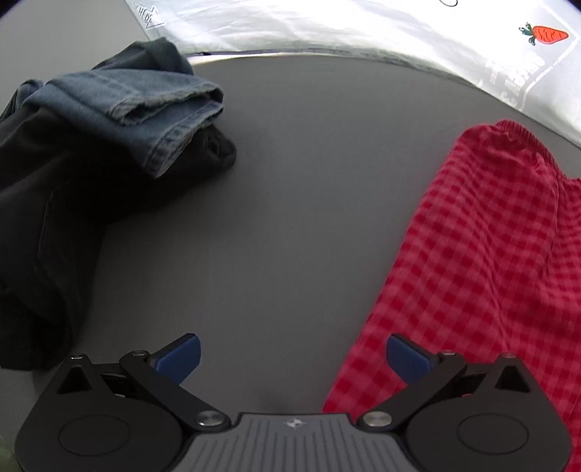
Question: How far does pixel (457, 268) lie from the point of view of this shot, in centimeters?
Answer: 17.3 centimeters

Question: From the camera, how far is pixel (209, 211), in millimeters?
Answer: 252 millimeters

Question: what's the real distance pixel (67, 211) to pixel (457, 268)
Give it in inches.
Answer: 11.9 inches

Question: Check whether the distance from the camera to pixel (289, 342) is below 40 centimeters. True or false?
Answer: True

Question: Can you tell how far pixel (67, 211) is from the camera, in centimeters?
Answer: 18.0 centimeters

